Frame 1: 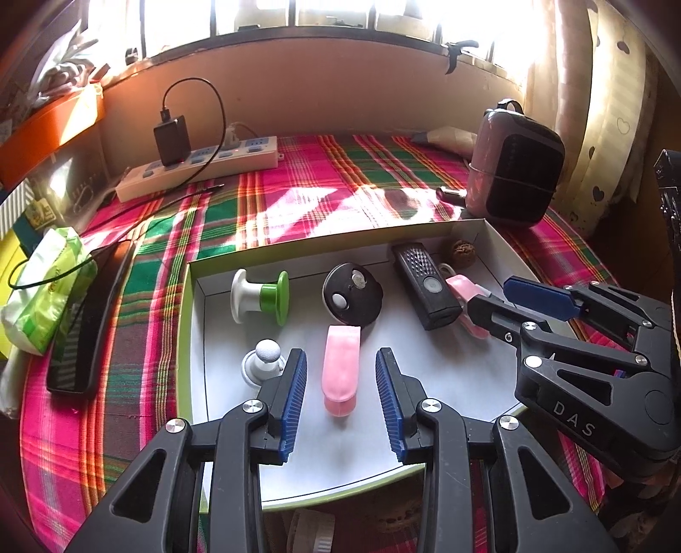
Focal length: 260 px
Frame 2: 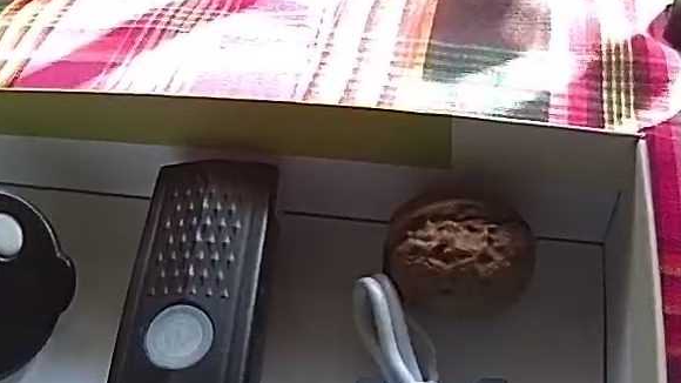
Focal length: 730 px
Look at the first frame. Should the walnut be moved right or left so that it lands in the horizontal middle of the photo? Left
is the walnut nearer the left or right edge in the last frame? Right
